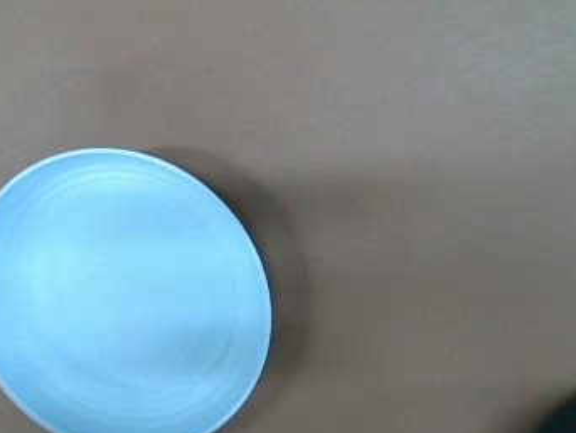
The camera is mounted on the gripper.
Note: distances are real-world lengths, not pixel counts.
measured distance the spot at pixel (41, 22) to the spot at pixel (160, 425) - 263 millimetres
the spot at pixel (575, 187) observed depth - 354 millimetres
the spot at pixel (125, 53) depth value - 390 millimetres
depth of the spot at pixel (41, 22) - 396 millimetres
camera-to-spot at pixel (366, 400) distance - 392 millimetres
